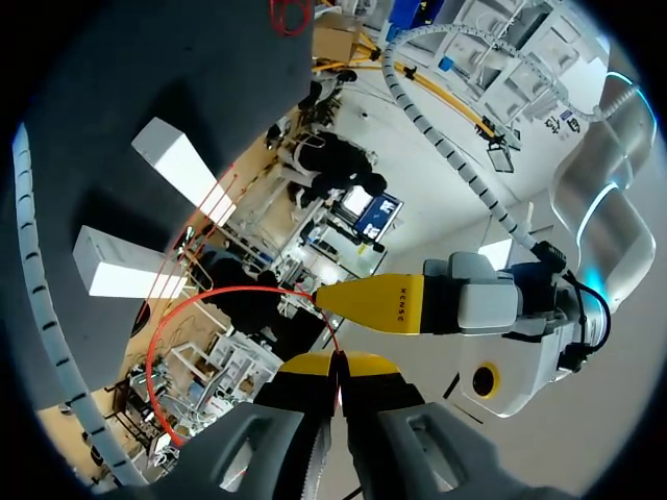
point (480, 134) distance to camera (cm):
133
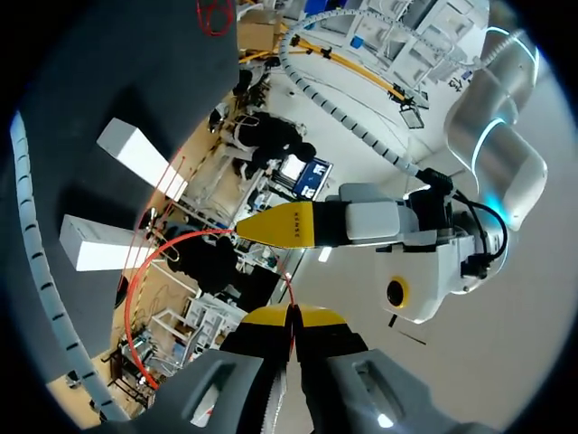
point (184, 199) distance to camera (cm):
190
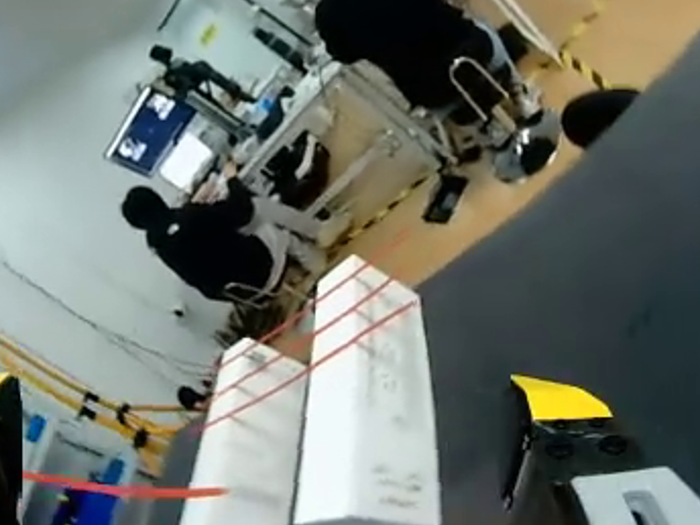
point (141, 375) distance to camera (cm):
253
